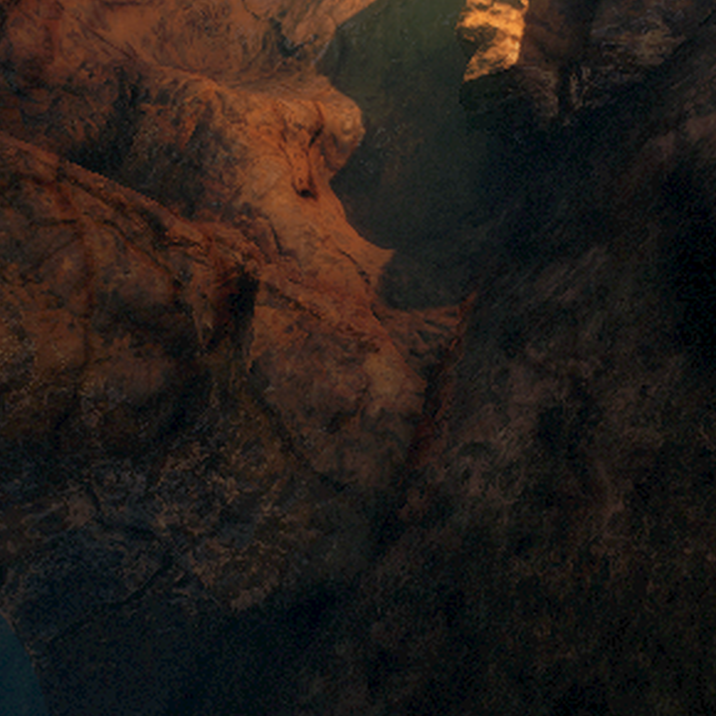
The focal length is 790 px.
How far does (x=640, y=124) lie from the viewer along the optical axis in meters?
4.93

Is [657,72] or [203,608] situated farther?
[203,608]

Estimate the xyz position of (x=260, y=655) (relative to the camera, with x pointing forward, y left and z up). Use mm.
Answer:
(5188, 560, -1787)

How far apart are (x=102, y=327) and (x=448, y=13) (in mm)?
4966

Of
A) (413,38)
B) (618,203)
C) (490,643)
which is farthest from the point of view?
(413,38)

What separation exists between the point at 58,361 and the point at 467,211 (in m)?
3.53

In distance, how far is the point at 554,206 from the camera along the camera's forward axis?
18.0ft

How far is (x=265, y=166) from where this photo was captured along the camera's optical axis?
5.94 meters

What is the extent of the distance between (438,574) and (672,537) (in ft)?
4.76

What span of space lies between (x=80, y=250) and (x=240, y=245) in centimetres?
99

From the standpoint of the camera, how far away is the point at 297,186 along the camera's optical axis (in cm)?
616

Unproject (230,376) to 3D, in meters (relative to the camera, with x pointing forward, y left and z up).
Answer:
(5.01, 0.75, -0.08)

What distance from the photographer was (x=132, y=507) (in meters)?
5.67

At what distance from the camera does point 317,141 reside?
6.78m

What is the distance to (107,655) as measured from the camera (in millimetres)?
6335

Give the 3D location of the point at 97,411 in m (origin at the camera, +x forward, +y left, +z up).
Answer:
(4.77, 1.46, -0.27)

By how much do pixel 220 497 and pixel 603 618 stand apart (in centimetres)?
275

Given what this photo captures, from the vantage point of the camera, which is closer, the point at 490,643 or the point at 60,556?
the point at 490,643

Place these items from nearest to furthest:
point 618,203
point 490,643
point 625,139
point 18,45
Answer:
point 490,643 → point 618,203 → point 625,139 → point 18,45

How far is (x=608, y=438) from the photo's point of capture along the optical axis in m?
3.78

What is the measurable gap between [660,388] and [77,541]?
4.57 metres

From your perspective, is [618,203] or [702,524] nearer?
[702,524]

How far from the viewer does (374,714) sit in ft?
13.6
